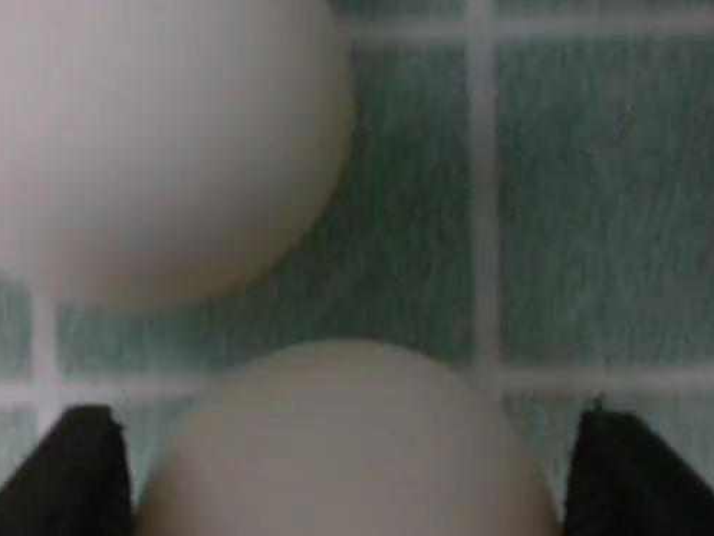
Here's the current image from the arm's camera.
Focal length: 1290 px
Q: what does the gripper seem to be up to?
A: probably picking up a pale, rounded object
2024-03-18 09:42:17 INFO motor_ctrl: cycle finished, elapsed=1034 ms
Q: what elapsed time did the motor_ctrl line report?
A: it reported an elapsed time of 1034 ms.
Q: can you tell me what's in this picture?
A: it's a blurry close-up of two pale, rounded objects on a green surface with light grid lines, with dark gripper tips at the bottom corners.
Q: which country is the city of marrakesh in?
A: morocco
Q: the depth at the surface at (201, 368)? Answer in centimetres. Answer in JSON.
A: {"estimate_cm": 14.5}
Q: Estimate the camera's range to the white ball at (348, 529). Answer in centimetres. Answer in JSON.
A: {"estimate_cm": 10.4}
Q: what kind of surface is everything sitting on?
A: a green surface with pale grid lines
